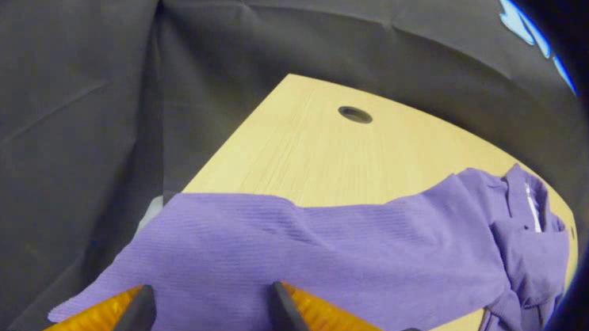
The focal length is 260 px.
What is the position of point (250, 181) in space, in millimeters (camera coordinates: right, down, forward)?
(-35, 15, 201)

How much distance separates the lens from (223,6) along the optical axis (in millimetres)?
500

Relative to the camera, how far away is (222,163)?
0.703 feet

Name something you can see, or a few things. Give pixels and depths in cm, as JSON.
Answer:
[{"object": "table", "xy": [310, 137], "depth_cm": 27.7}]

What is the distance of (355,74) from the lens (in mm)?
533

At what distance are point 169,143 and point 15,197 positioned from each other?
1.848 feet

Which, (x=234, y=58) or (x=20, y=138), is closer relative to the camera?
(x=20, y=138)

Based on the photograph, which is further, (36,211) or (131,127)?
(131,127)

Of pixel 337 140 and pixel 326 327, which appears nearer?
pixel 326 327

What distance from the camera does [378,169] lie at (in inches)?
10.03

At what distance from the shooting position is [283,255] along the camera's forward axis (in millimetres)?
147

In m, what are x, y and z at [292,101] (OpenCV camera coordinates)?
(0.002, -0.104, 0.358)

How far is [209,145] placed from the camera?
770 mm

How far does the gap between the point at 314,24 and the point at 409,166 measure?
1.357 ft

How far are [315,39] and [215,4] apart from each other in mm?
269

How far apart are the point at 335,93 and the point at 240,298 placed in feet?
1.310

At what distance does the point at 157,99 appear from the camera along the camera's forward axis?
63.1cm

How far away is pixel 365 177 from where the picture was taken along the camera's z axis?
239 millimetres
